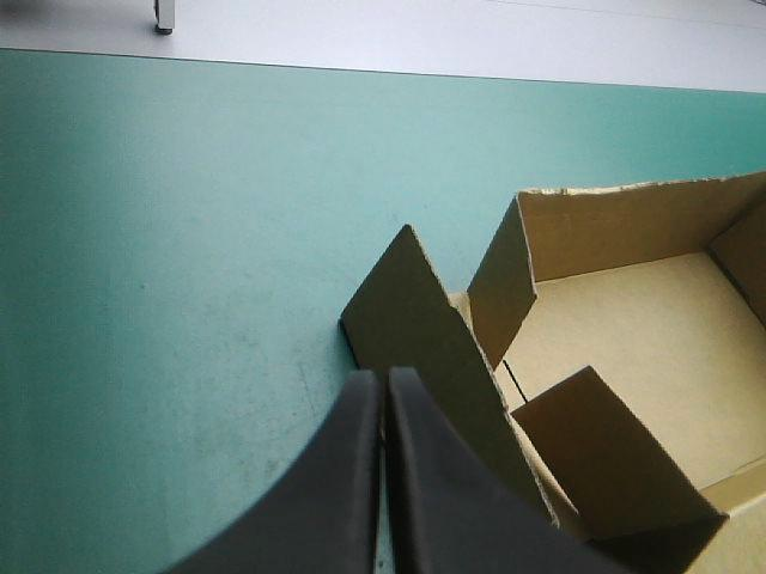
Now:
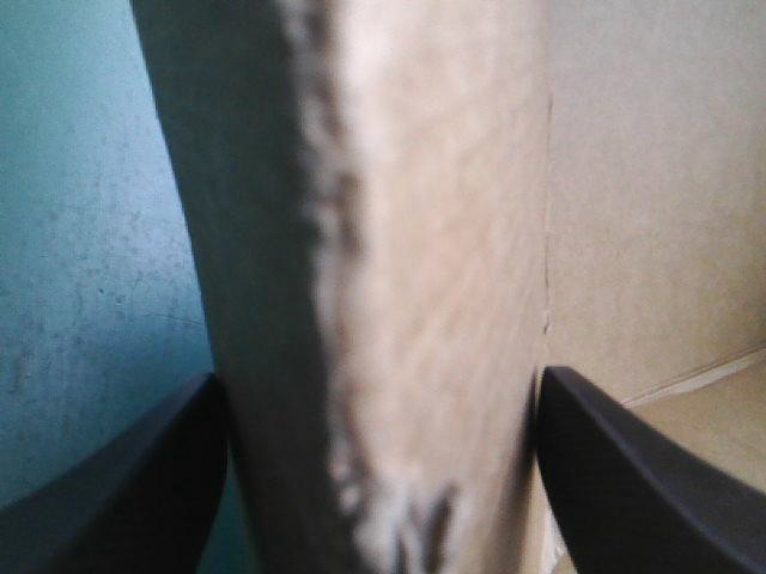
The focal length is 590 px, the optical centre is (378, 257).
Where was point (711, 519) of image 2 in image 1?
on the gripper
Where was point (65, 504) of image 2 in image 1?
on the gripper
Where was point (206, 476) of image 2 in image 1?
on the gripper
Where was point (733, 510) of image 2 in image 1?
on the gripper
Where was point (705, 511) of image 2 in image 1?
on the gripper
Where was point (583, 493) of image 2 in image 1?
on the gripper
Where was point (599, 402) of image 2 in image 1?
on the gripper
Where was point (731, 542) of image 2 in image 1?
on the gripper
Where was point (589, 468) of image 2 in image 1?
on the gripper
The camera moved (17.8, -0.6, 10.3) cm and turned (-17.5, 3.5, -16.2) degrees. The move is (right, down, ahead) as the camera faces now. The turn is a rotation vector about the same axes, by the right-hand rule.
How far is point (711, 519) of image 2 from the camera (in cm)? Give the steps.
In image 1: it moves with the camera, so can't triangulate
Depth by eye ≈ 6.7 cm
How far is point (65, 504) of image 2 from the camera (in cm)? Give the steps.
In image 1: it moves with the camera, so can't triangulate
Depth by eye ≈ 7.3 cm
